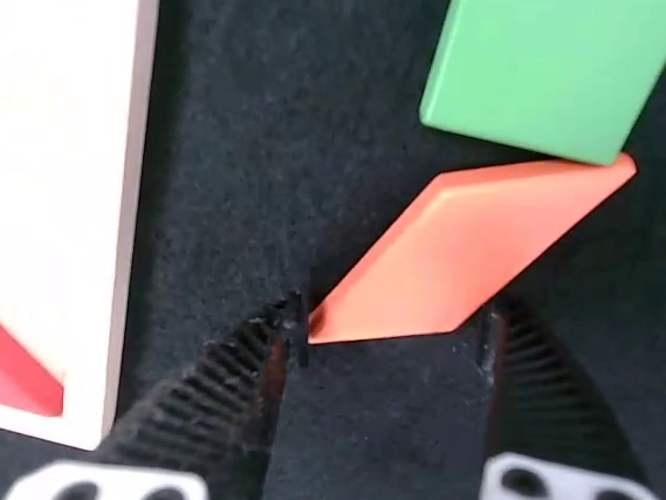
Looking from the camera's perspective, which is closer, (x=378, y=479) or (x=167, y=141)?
(x=167, y=141)

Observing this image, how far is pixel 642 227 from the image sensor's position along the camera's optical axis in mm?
113

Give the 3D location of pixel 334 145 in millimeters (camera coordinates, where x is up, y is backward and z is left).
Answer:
(21, -108, 0)

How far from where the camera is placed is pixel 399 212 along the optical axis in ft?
0.376

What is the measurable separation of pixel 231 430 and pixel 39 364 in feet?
0.251

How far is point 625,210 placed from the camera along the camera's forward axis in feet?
0.364

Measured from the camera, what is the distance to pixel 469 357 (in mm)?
134

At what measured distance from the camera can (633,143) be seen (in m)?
0.104

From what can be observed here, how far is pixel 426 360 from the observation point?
0.442 feet

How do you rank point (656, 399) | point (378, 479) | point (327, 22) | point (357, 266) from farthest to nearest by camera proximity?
point (378, 479), point (656, 399), point (357, 266), point (327, 22)

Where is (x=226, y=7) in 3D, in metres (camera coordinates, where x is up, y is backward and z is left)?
(0.044, -0.096, 0.019)

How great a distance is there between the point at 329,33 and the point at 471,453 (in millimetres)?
118

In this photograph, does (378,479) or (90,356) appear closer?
(90,356)

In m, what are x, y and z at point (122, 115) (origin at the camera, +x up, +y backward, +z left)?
(0.026, -0.104, 0.041)

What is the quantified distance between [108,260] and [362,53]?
7.1 cm

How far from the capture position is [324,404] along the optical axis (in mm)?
145

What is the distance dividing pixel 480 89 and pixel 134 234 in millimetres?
80

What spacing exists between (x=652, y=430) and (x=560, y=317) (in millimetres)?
49

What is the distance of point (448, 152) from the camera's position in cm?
10.7

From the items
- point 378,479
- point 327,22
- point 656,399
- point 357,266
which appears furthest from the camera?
point 378,479

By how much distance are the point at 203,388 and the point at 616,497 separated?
0.067 meters

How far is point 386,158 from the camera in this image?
10.8cm
